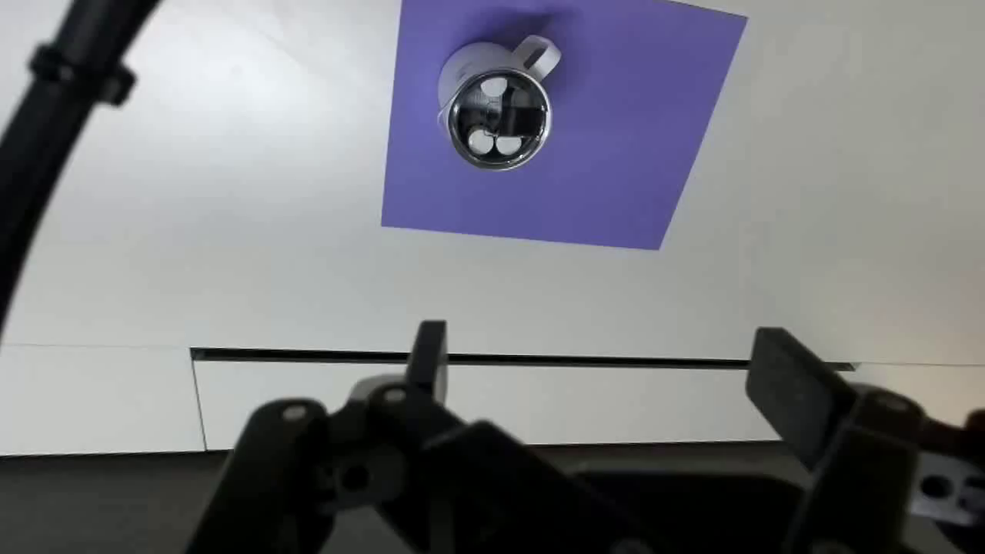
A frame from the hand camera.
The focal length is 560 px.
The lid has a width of 82 mm.
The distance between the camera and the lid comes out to 461 mm.
